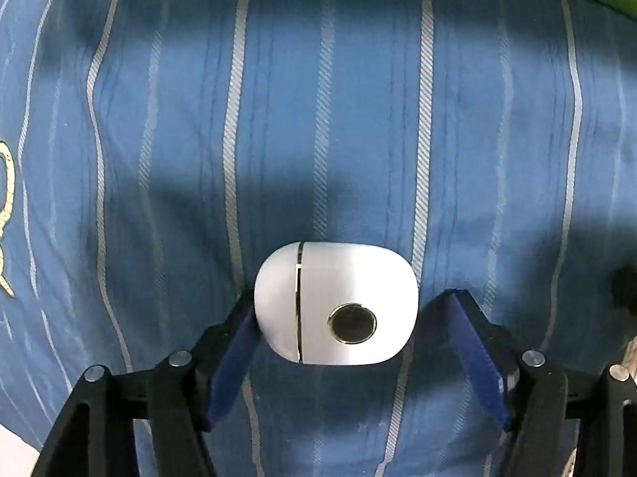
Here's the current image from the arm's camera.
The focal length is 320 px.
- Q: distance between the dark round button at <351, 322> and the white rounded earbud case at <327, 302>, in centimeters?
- 1.0cm
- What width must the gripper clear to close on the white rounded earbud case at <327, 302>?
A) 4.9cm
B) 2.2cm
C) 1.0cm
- A
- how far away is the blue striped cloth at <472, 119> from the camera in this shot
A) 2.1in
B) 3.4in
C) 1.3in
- B
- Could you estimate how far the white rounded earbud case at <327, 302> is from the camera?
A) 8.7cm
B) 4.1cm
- A
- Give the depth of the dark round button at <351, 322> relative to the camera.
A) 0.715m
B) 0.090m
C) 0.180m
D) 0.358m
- B
